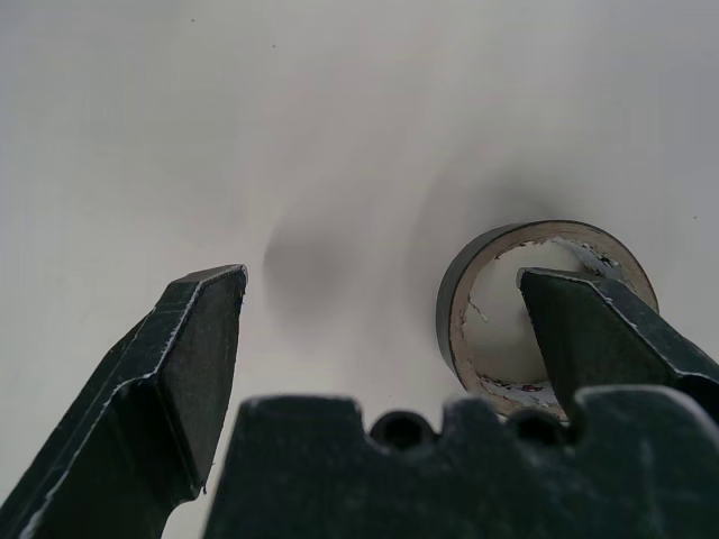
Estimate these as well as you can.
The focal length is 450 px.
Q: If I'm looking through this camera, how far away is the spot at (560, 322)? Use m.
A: Estimated at 0.089 m.
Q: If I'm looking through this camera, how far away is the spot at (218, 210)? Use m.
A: Estimated at 0.116 m.
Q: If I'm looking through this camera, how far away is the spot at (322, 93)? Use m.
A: Estimated at 0.115 m.
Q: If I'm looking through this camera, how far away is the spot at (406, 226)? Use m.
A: Estimated at 0.117 m.
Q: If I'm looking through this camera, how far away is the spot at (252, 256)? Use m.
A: Estimated at 0.117 m.
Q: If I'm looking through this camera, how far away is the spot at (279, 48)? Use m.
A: Estimated at 0.115 m.
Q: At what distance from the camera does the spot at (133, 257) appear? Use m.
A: I'd say 0.116 m.
